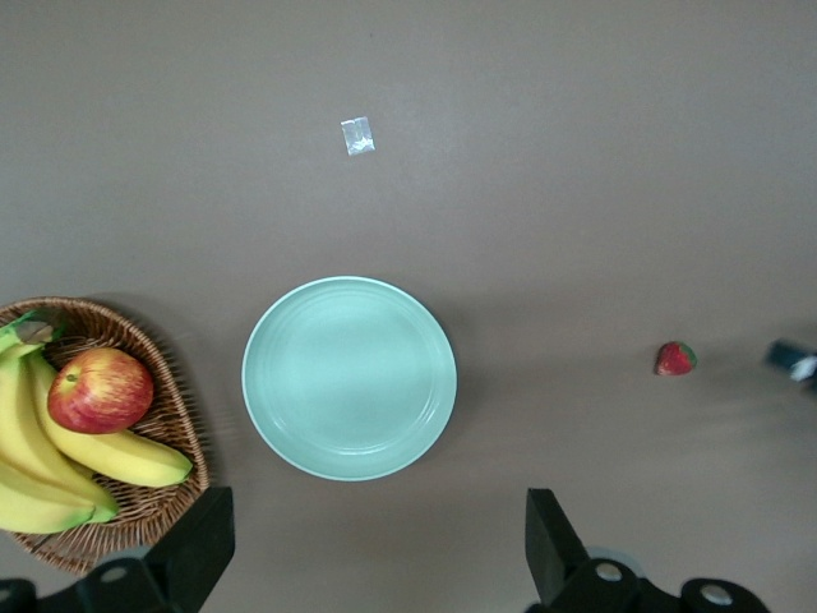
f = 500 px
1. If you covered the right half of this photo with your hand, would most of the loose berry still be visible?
no
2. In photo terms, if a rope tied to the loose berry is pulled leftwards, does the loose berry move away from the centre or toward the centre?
toward the centre
